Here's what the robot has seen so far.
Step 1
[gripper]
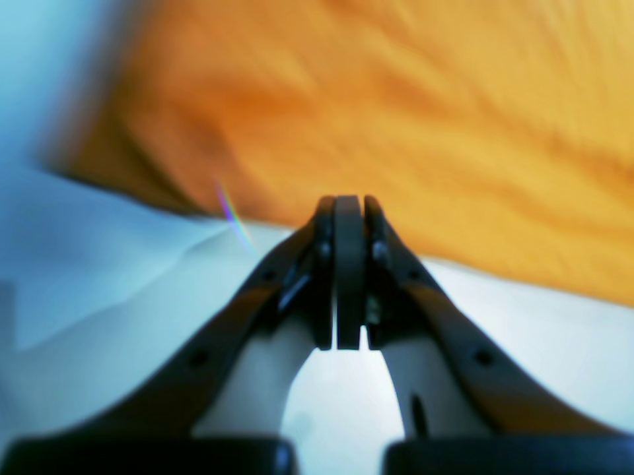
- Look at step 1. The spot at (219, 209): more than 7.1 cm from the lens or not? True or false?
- True
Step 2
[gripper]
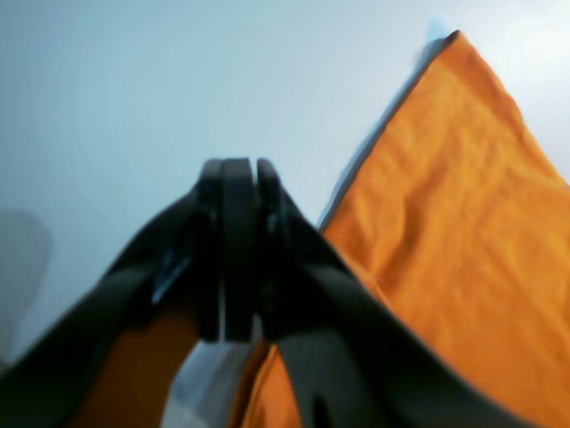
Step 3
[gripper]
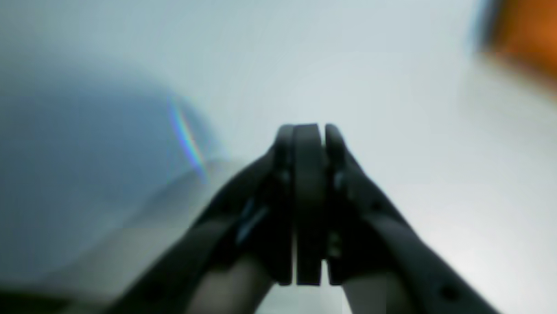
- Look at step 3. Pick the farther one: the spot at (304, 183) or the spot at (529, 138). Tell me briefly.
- It would be the spot at (529, 138).
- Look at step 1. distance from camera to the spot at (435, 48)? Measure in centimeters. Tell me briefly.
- Roughly 16.9 cm.
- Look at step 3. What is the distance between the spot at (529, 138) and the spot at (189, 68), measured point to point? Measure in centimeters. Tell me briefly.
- My estimate is 17.6 cm.
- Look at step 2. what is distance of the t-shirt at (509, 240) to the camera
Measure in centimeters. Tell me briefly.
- It's 30.4 cm away.
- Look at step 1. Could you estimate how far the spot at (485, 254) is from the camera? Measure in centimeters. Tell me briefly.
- Somewhere near 17.9 cm.
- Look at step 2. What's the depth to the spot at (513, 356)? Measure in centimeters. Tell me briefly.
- Around 29.2 cm.
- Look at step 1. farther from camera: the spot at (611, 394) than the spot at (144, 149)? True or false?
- True
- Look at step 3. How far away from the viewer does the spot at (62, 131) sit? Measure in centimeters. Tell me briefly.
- Estimated at 13.5 cm.
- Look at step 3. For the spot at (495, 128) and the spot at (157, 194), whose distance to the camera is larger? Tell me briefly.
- The spot at (495, 128) is farther.
